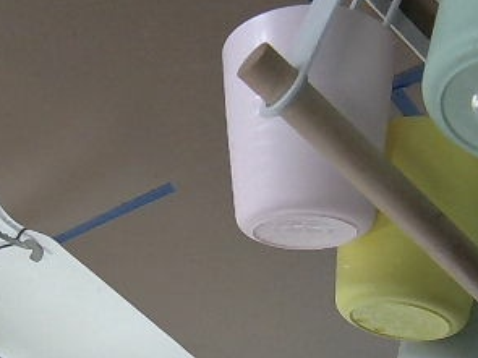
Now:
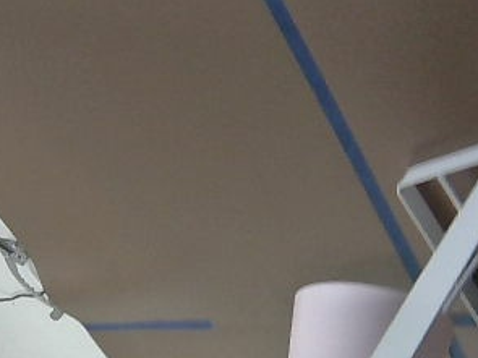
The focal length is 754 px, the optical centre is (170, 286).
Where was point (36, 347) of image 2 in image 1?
[30, 298]
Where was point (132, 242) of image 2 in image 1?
[71, 117]
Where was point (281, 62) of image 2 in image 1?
out of view
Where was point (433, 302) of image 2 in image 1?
out of view
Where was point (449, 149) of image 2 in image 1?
out of view
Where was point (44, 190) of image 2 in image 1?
out of view
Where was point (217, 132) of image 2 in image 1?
out of view
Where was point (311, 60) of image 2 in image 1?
out of view
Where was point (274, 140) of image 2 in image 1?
out of view
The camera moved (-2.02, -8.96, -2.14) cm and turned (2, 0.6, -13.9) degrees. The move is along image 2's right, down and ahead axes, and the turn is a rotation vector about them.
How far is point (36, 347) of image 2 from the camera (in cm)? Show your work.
In image 1: (30, 298)
Lens distortion: small
Corrected for the turn = (30, 298) rotated by (-2, -0.6, 13.9) degrees = (20, 289)
Disparity in y = 289 − 347 = -58 px
Pixels from centre = 289 − 286 = 3 px
Depth = (focal length × move down − pixels from centre × move ahead) ÷ disparity = (754 × (-8.96) − 3 × (-2.14)) ÷ (-58) = (-6755.84 − (-6.42)) ÷ (-58) = -6749.42 ÷ (-58) = 116.4 cm
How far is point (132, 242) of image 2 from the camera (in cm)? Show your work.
In image 1: (71, 117)
Lens distortion: small
Corrected for the turn = (71, 117) rotated by (-2, -0.6, 13.9) degrees = (104, 124)
Disparity in y = 124 − 242 = -118 px
Pixels from centre = 124 − 286 = -162 px
Depth = (focal length × move down − pixels from centre × move ahead) ÷ disparity = (754 × (-8.96) − (-162) × (-2.14)) ÷ (-118) = (-6755.84 − 346.68) ÷ (-118) = -7102.52 ÷ (-118) = 60.2 cm
